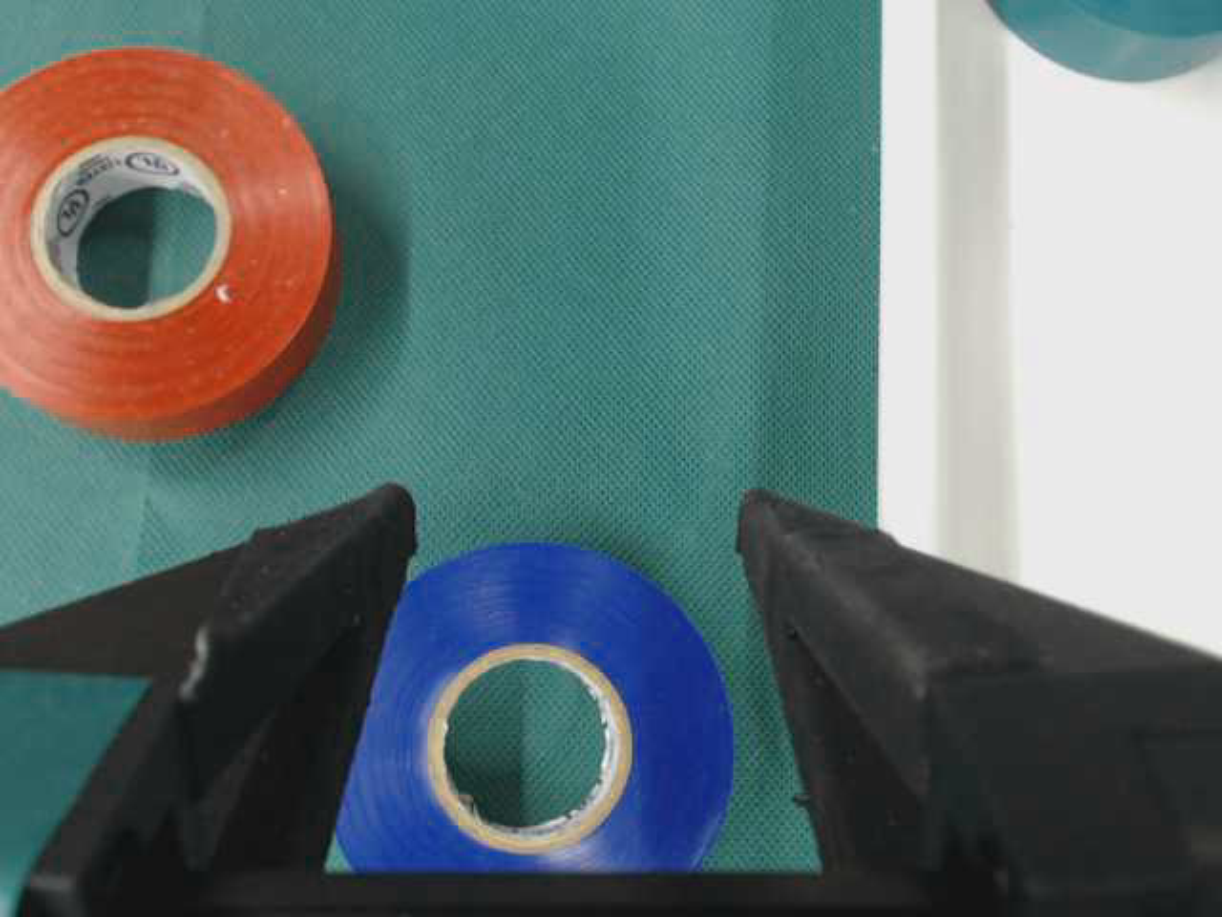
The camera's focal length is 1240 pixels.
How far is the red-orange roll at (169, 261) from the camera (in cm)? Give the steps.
Real size ≈ 7.5 cm
Opposite edges: (169, 50), (169, 438)
Apparent size = 438 - 50 = 388 px
Distance from the camera = focal length · real size / apparent size = 1240 · 7.5 / 388 = 24.0 cm
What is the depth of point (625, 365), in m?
0.256
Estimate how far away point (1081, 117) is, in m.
0.275
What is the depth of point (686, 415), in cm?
25.6
